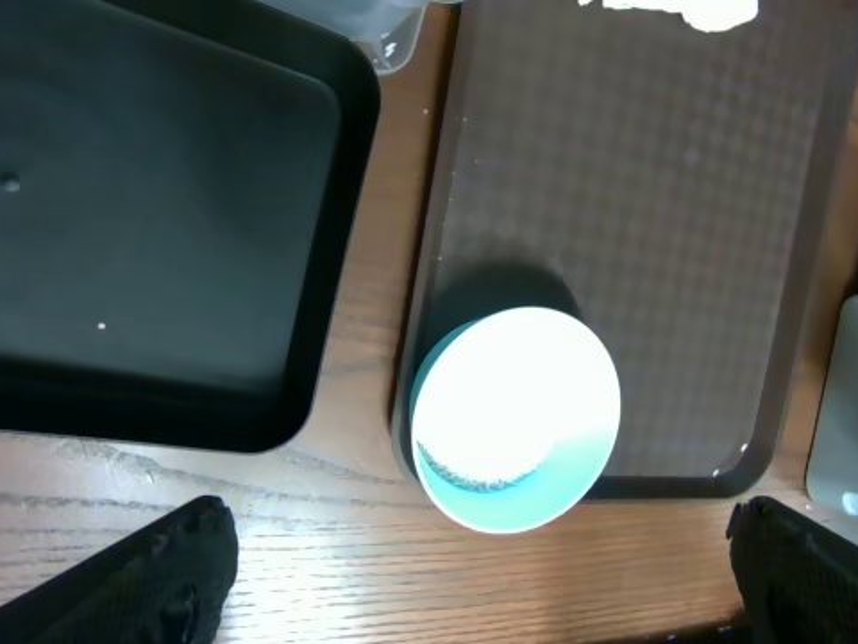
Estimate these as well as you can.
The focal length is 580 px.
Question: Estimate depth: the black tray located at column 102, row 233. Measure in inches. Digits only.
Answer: 10.0

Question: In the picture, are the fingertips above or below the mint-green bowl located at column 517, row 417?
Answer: below

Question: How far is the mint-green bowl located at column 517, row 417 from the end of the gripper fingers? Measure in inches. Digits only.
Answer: 9.6

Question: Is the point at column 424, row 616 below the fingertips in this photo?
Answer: yes

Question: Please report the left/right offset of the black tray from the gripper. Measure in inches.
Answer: 6.5 to the left

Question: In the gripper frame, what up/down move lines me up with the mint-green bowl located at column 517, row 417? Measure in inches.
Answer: 4.9 down

